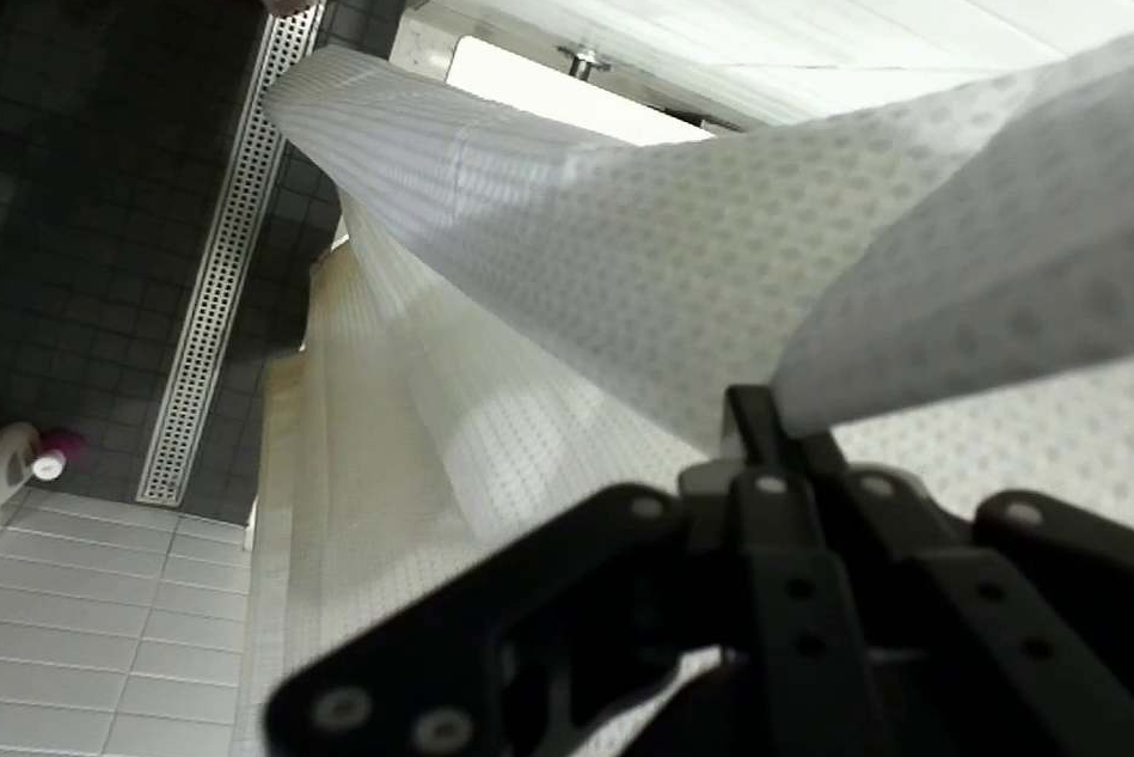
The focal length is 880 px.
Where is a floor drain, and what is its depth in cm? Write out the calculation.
Position in the image: (225, 258)
Endpoints: (153, 504), (295, 15)
Apparent size = sqrt((295 - 153)^2 + (504 - 15)^2) = 509 px
Real size ≈ 84.2 cm
Distance from the camera = focal length * real size / apparent size = 880 * 84.2 / 509 = 145.6 cm
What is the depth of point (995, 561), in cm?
10.1
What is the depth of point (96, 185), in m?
1.31
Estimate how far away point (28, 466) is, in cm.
138.2
